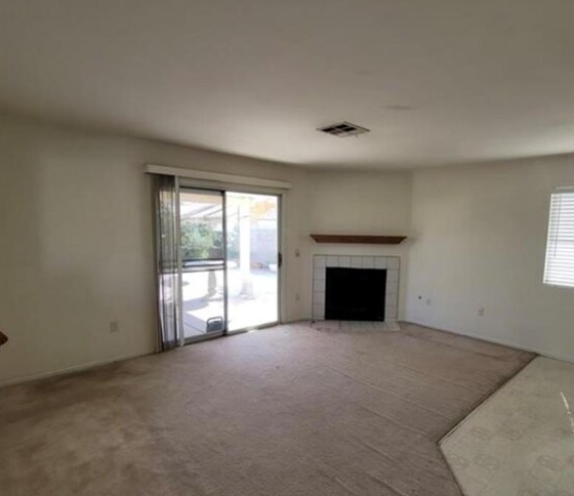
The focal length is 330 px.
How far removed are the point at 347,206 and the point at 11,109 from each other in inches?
162

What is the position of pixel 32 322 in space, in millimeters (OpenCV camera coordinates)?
(-2346, 683, 3156)

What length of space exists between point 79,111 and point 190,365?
8.47 ft

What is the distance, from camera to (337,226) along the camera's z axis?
530cm

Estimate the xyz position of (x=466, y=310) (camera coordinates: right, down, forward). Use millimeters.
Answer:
(2546, 872, 4602)

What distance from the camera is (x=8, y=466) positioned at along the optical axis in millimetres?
2103

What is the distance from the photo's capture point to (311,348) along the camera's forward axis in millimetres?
4063

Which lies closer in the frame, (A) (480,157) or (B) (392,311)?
(A) (480,157)

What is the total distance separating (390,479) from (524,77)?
248cm

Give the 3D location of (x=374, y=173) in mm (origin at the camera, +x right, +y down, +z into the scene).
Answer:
(1411, -1194, 5232)

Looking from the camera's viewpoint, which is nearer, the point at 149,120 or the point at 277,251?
the point at 149,120

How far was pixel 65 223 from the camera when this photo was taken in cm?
326

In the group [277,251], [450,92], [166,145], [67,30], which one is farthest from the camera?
[277,251]

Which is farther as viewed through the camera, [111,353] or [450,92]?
[111,353]

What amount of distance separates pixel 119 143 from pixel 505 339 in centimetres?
521

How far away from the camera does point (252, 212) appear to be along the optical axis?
15.7 feet

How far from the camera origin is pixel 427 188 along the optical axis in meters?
4.97

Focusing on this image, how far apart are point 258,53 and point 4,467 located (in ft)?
9.31

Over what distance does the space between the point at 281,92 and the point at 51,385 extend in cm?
322

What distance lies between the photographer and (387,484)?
1.95 m

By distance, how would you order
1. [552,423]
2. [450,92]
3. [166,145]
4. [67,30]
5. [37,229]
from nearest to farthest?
1. [67,30]
2. [450,92]
3. [552,423]
4. [37,229]
5. [166,145]

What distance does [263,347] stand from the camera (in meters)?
4.08

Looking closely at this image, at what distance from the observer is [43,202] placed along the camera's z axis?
3135mm
